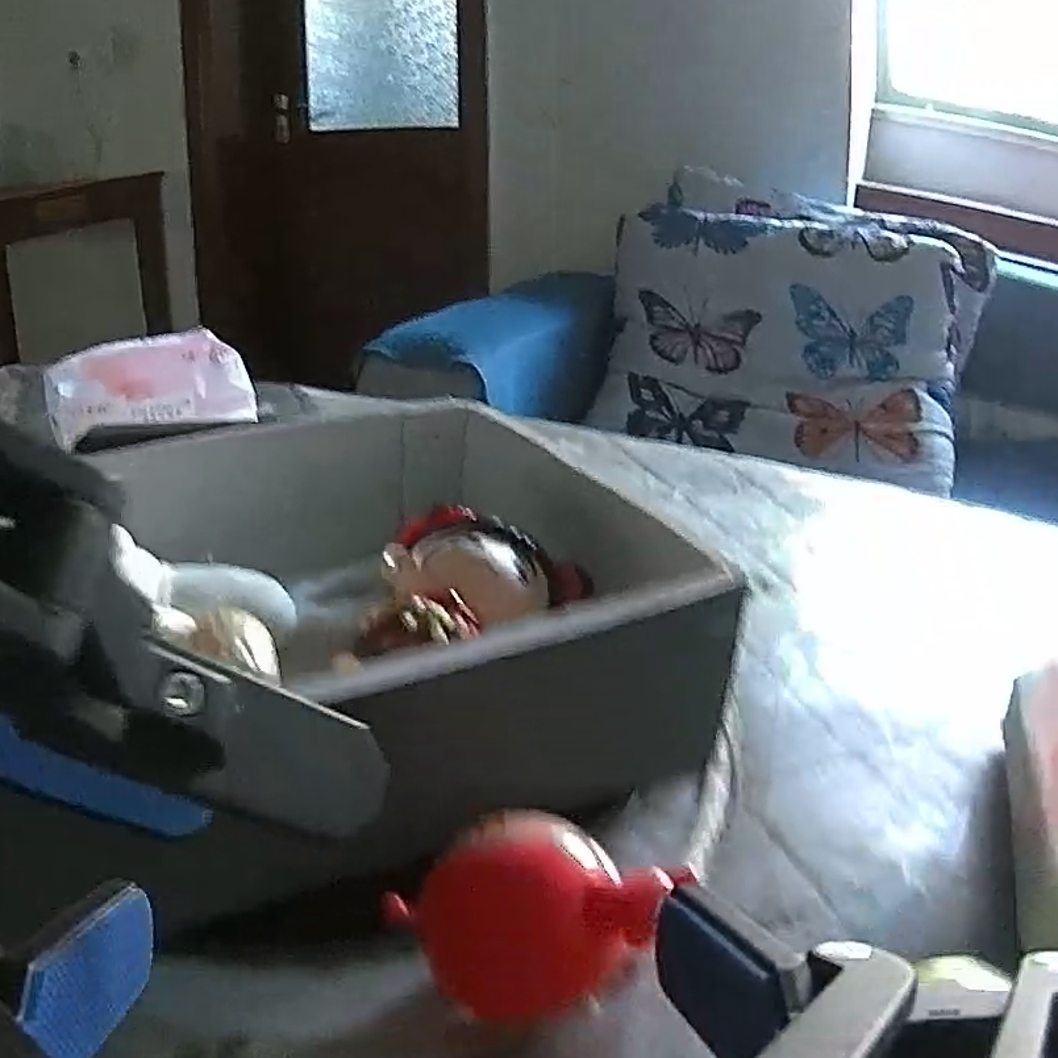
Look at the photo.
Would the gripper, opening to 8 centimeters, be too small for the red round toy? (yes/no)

no

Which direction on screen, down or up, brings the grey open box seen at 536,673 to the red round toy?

down

